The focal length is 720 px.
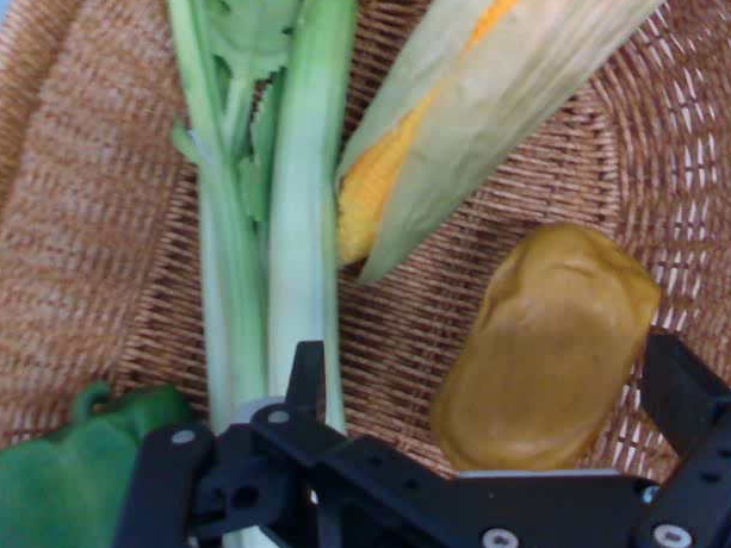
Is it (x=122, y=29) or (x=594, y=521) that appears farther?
(x=122, y=29)

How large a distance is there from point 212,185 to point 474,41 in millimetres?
100

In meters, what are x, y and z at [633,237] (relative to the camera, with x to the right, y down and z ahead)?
(0.098, -0.013, 0.266)

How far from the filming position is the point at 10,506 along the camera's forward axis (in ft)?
0.741

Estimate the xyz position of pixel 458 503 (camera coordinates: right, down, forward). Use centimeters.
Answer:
(1.3, 3.3, 10.3)

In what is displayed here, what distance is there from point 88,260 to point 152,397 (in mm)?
61

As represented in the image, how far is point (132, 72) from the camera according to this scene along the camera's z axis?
0.885 feet

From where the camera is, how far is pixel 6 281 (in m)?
0.259

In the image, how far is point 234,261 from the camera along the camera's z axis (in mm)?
246

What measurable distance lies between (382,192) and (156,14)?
11.3cm

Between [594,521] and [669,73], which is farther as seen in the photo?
[669,73]

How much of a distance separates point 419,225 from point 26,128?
141 mm

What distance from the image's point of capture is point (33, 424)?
0.267 m

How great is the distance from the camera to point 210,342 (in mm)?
252

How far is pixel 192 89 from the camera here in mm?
240

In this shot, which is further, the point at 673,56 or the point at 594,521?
the point at 673,56

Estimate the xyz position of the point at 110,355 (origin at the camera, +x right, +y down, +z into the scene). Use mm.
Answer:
(-97, 31, 277)

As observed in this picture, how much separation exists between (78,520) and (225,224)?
10.4 cm

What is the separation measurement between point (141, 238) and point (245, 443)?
16.2cm

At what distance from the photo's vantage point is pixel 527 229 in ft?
0.914

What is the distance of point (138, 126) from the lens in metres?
0.273
